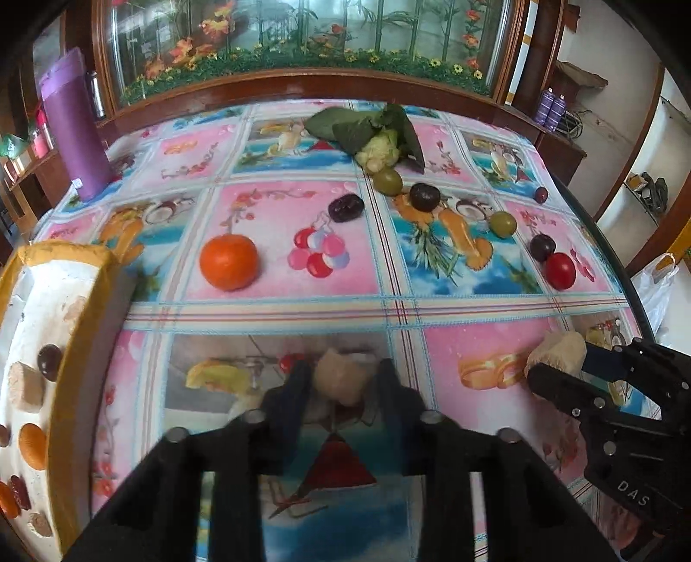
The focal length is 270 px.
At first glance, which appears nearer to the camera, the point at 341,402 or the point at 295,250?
the point at 341,402

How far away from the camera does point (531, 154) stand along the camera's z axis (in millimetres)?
309

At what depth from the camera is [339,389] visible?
0.110 meters

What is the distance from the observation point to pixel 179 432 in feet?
0.213

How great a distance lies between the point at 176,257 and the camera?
0.537 feet

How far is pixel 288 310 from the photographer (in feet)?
0.483

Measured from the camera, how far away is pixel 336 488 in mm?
98

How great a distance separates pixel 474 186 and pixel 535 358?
211mm

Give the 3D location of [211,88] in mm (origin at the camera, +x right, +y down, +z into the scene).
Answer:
(-516, -831, 711)

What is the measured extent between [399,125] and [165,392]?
27.5cm

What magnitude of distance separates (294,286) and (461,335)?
0.104m

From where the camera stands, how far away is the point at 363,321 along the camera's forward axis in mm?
147

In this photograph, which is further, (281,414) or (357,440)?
(357,440)

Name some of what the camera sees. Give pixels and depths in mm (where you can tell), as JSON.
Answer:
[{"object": "pale chunk", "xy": [339, 381], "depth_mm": 110}, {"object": "tray", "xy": [82, 329]}]

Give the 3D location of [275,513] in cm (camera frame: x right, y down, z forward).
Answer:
(-3.0, 9.8, 8.8)

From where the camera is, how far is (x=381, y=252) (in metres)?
0.177

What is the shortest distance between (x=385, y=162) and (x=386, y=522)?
0.258 meters

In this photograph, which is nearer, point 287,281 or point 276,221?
point 287,281
